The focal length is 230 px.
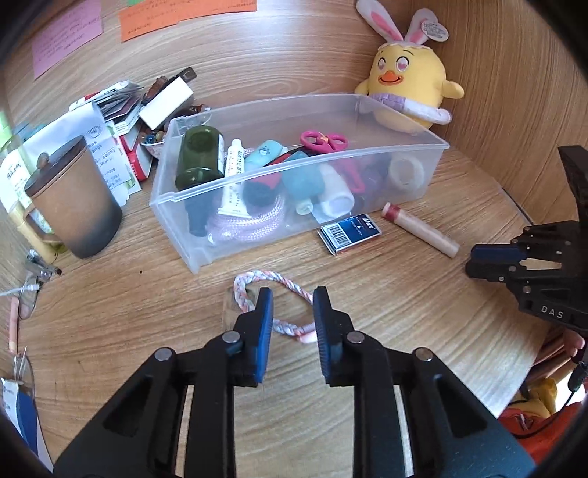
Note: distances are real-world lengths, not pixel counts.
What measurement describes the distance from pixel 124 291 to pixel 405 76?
45.3 centimetres

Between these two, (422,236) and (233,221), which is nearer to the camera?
(233,221)

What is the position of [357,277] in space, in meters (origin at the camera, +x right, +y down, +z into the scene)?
(0.049, 0.031, 0.169)

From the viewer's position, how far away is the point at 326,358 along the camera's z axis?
0.241ft

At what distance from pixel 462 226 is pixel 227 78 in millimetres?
389

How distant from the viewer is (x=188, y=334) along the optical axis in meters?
0.138

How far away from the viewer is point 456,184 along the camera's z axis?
0.253m

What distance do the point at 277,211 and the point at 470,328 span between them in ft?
0.602

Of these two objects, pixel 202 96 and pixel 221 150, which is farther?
pixel 202 96

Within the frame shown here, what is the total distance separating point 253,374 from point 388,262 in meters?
0.149

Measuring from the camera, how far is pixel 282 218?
172 mm

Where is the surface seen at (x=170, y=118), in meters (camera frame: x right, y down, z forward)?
(-0.167, -0.160, 0.240)

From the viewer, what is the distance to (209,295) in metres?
0.159

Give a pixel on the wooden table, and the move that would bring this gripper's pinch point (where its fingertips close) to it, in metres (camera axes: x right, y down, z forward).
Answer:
(368, 294), offset (0.055, 0.008, 0.028)

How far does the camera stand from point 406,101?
0.257 metres

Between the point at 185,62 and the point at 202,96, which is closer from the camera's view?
the point at 185,62

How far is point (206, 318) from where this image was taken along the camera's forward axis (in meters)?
0.147

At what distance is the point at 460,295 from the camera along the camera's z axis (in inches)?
5.93

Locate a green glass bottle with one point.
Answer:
[200,156]
